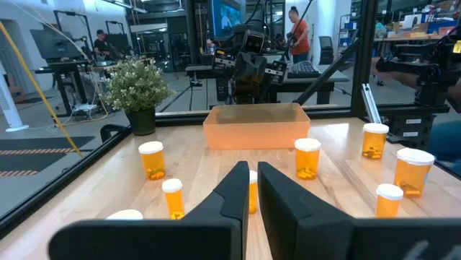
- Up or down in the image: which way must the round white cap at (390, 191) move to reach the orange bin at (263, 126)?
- up
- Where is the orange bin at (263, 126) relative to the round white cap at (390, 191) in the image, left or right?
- left
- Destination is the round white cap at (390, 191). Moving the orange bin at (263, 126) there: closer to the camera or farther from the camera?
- closer
